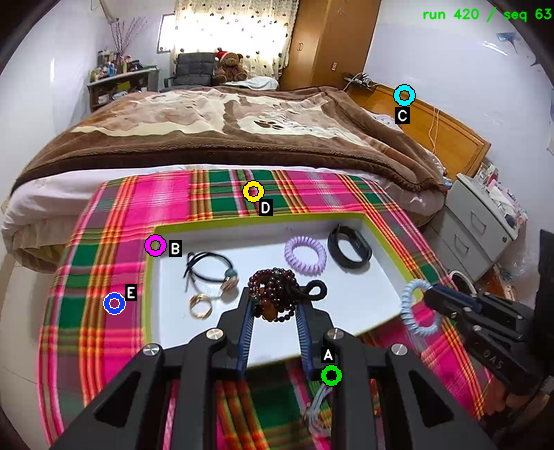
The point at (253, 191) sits 0.328 m from the camera.
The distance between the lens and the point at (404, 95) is 1.118 m.
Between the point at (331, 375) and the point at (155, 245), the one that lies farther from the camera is the point at (155, 245).
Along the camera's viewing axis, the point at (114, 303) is 0.163 m out.
